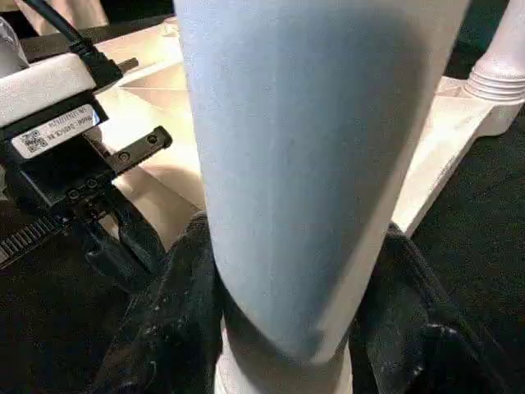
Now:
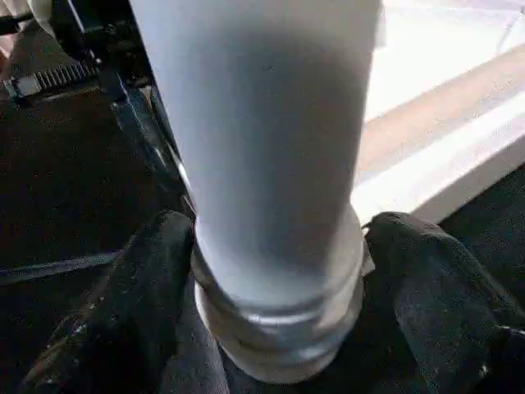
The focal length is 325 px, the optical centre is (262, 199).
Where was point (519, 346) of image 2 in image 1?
on the gripper
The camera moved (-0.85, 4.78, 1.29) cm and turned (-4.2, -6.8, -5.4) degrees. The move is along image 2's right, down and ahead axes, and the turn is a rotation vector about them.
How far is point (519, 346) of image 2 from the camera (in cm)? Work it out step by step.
In image 1: it moves with the camera, so can't triangulate
Depth by eye ≈ 5.4 cm
